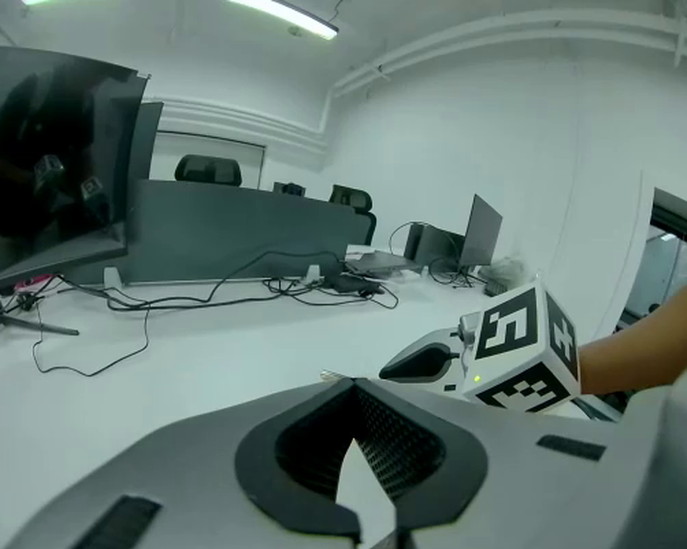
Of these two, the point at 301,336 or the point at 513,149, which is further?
the point at 513,149

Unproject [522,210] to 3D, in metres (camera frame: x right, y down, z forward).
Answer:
(1.401, -0.511, 1.274)

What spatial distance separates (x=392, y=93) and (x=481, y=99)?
1288mm

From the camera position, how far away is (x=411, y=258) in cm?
95.4

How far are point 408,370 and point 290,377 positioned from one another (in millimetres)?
179

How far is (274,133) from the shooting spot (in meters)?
2.784

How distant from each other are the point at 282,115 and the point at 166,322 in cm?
335.2

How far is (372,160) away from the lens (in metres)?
2.529

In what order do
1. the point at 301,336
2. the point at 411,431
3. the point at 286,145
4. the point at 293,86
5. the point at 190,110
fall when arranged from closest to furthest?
1. the point at 411,431
2. the point at 301,336
3. the point at 190,110
4. the point at 293,86
5. the point at 286,145

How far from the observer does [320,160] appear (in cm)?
352.9

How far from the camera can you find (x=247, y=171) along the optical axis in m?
3.057

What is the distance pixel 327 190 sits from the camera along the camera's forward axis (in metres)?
3.387

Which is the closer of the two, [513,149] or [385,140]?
[513,149]

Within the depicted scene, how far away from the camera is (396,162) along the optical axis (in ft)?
7.335

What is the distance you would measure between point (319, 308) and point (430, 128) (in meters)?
2.343

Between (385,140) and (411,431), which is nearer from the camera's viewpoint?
(411,431)

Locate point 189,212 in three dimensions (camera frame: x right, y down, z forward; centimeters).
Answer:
(-35.8, -14.3, 40.8)

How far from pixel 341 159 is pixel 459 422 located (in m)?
3.565

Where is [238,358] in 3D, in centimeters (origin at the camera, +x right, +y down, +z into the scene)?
(-17.1, 13.6, 30.4)

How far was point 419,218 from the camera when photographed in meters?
2.042

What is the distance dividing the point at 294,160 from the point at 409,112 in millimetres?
2096

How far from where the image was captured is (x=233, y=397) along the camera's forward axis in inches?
9.29

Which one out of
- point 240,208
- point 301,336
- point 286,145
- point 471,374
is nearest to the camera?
point 471,374
